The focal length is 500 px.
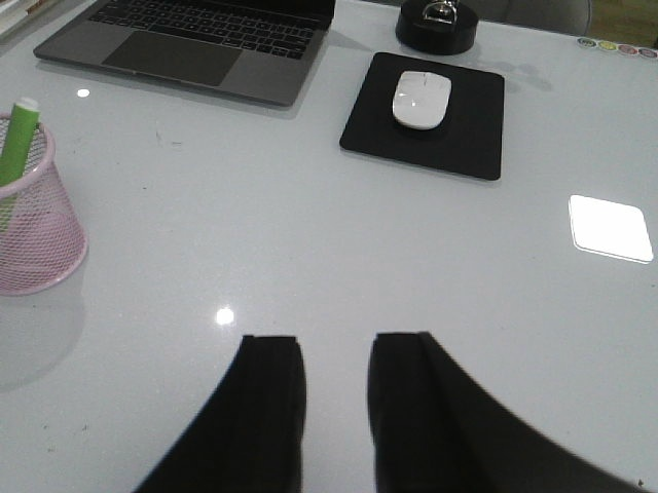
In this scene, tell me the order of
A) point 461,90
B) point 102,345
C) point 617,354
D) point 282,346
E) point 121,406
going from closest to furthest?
point 282,346, point 121,406, point 102,345, point 617,354, point 461,90

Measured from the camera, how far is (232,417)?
8.2 cm

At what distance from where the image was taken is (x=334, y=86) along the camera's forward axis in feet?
1.941

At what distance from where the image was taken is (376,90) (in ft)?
1.933

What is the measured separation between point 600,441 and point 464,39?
1.660 ft

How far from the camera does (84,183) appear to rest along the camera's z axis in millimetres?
454

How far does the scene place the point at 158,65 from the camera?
0.575 metres

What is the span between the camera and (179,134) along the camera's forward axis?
0.511m

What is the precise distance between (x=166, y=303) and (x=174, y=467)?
32.1 centimetres

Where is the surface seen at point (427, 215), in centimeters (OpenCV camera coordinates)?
(9.2, -1.8, 45.9)

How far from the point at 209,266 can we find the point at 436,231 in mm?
197

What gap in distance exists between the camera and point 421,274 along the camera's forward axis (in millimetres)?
413

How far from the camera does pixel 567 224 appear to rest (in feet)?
1.524

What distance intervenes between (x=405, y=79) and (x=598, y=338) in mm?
334

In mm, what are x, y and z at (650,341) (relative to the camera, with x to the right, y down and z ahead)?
(245, 80, 385)

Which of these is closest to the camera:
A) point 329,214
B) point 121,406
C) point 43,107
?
point 121,406

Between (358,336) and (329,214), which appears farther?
(329,214)

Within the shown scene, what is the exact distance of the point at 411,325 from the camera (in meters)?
0.380

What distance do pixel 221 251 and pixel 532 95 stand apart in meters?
0.427

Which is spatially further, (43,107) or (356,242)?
(43,107)

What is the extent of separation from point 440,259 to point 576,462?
36.3 centimetres

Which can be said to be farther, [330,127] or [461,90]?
[461,90]

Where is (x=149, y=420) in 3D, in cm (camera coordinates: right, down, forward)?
(-11.0, 11.6, 31.8)
